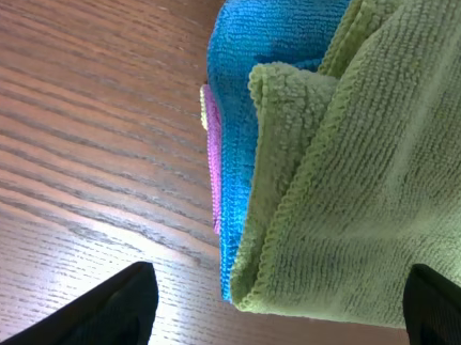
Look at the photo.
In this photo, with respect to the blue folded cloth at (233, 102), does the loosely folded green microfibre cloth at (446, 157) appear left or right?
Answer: right
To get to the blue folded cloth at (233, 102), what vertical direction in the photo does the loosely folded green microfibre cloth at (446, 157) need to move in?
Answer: up
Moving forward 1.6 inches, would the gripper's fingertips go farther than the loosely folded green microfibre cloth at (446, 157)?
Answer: yep
